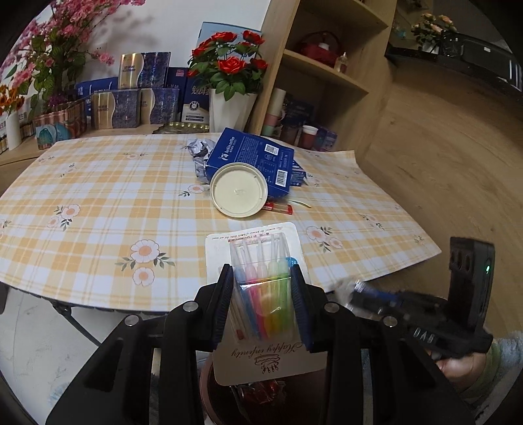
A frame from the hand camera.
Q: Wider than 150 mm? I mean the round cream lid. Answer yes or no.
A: No.
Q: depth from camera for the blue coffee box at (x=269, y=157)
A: About 377 mm.
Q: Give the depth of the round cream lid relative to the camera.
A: About 328 mm.
